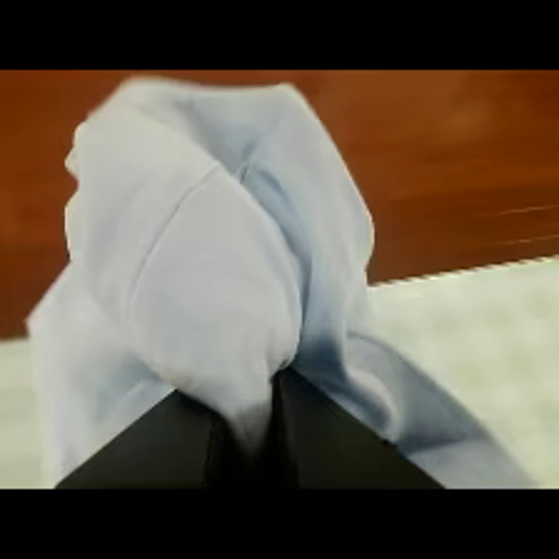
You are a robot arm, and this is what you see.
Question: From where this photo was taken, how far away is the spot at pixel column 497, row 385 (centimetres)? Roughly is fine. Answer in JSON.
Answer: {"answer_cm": 76}

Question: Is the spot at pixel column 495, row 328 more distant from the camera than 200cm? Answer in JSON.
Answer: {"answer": false}

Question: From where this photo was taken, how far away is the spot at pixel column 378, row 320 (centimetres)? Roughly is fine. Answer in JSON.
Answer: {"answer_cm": 78}

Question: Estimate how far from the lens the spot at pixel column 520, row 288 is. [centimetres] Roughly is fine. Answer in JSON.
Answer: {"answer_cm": 85}

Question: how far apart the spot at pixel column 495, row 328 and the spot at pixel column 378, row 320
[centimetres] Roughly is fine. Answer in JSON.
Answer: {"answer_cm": 16}

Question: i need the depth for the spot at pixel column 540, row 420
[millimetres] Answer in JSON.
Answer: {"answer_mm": 738}

